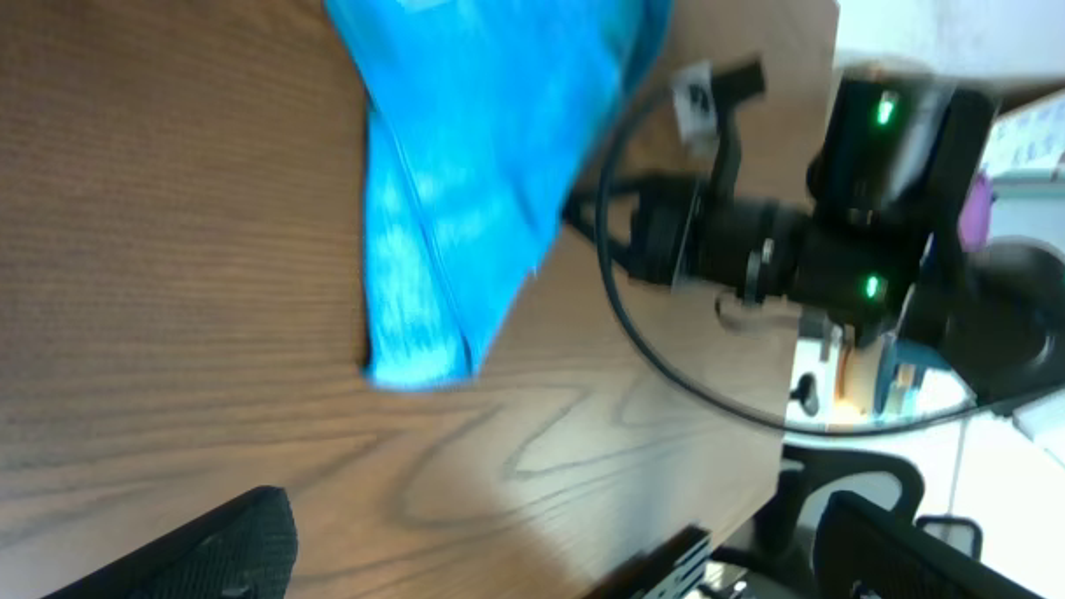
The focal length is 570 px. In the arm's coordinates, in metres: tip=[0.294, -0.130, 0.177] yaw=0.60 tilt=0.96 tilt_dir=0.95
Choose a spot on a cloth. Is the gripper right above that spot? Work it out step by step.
Cloth: at (500, 77)
Spot straight below the gripper: (130, 352)
Gap right in the picture: about 0.185 m
Gap up in the picture: about 0.127 m
Picture right, in the arm's axes = (cos(yaw), sin(yaw)) = (cos(0.60), sin(0.60)) = (0.825, 0.565)
Picture up, in the arm's axes = (-sin(yaw), cos(yaw)) = (-0.565, 0.825)
Move = gap right * picture right + gap up * picture up = 0.185 * (0.825, 0.565) + 0.127 * (-0.565, 0.825) = (0.081, 0.209) m
Goal = tip + move = (0.294, -0.130) + (0.081, 0.209) = (0.375, 0.079) m
Distance to move = sqrt(0.081^2 + 0.209^2) = 0.224 m
Lined up (within 0.02 m)? 0.224 >= 0.02, so no
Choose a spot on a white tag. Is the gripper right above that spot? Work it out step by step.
White tag: at (694, 105)
Spot straight below the gripper: (130, 352)
Gap right in the picture: about 0.253 m
Gap up in the picture: about 0.113 m
Picture right, in the arm's axes = (cos(yaw), sin(yaw)) = (cos(0.60), sin(0.60)) = (0.825, 0.565)
Picture up, in the arm's axes = (-sin(yaw), cos(yaw)) = (-0.565, 0.825)
Move = gap right * picture right + gap up * picture up = 0.253 * (0.825, 0.565) + 0.113 * (-0.565, 0.825) = (0.145, 0.236) m
Goal = tip + move = (0.294, -0.130) + (0.145, 0.236) = (0.439, 0.106) m
Distance to move = sqrt(0.145^2 + 0.236^2) = 0.277 m
Lined up (within 0.02 m)? 0.277 >= 0.02, so no
